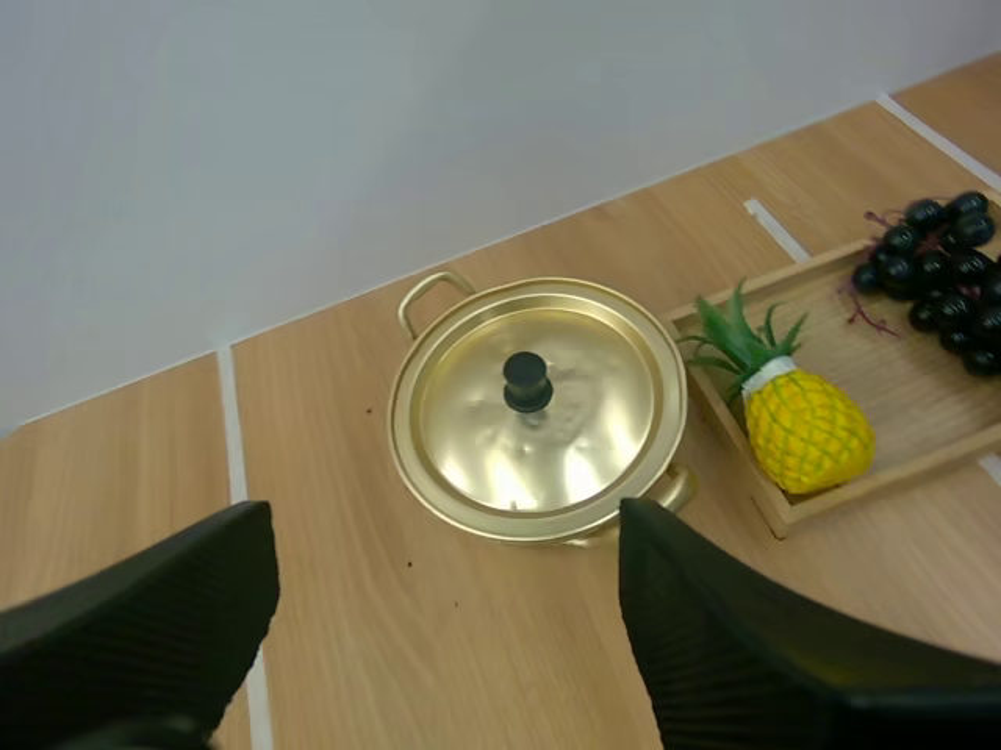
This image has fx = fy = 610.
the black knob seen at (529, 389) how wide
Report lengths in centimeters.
2.4 cm.

